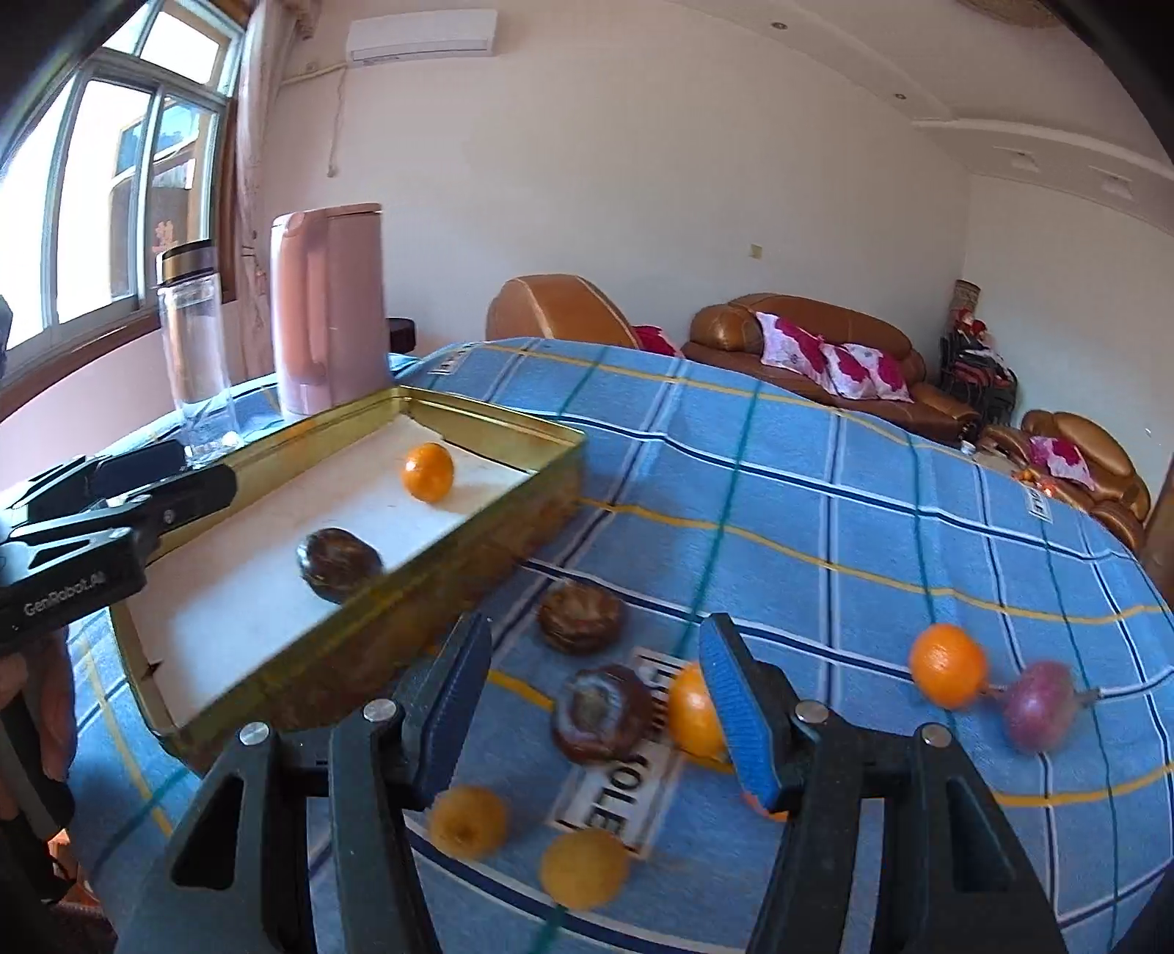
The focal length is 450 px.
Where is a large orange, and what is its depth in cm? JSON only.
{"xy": [695, 726], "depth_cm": 14.7}
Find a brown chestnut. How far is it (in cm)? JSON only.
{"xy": [336, 561], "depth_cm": 19.0}
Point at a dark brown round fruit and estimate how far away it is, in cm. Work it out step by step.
Location: (580, 617)
Edges: (539, 612), (620, 626)
Span in pixels = √((620 − 539)² + (626 − 612)²) = 82 px
Actual span ≈ 3.7 cm
Depth = focal length × actual span ÷ span in pixels = 450 × 3.7 ÷ 82 = 20.3 cm
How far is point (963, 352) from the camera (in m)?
2.563
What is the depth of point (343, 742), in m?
0.061
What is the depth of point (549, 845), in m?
0.120
